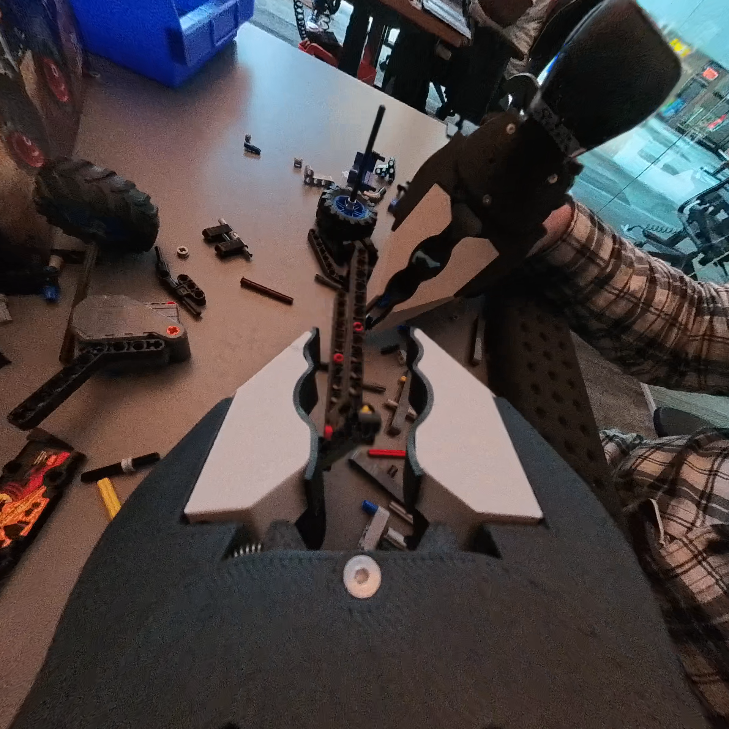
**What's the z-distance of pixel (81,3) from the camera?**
about 25.9cm

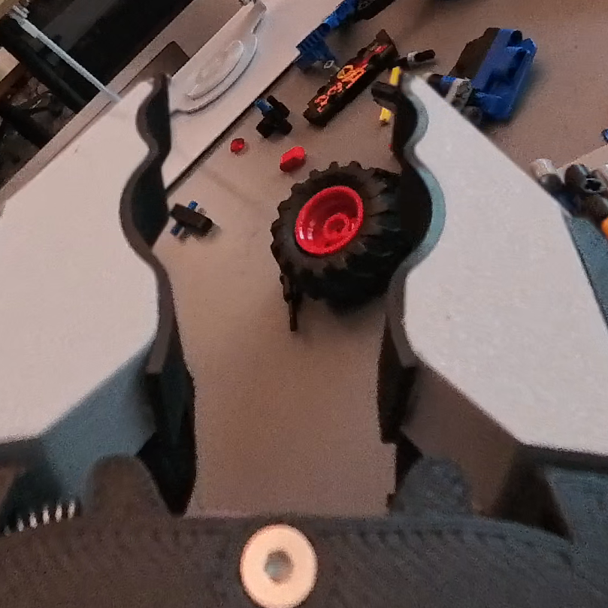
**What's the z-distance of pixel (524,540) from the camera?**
about 5.8cm

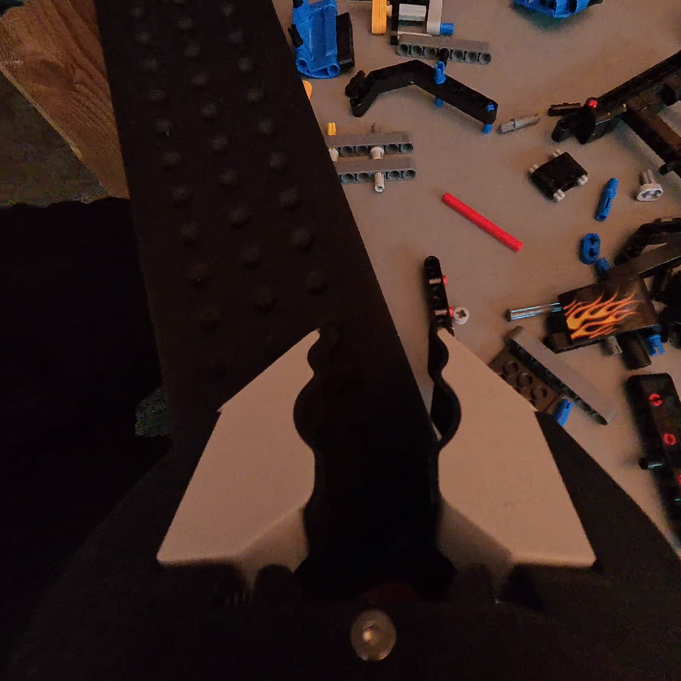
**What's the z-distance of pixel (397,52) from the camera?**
about 23.9cm

